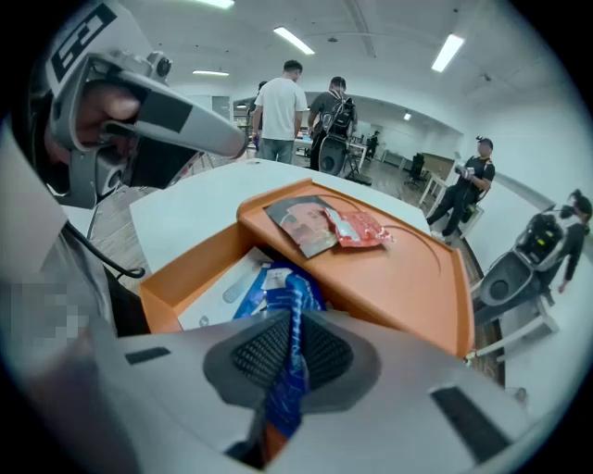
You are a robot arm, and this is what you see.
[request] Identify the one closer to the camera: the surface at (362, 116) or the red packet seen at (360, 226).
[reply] The red packet seen at (360, 226), it seems.
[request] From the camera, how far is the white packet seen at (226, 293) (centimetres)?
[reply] About 13.5 cm.
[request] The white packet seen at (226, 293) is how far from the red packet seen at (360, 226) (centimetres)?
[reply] I get 15.3 cm.
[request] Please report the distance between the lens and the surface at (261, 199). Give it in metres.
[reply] Roughly 0.155 m.
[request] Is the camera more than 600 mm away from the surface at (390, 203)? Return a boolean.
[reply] false
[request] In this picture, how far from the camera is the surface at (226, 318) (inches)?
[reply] Its depth is about 4.7 in.
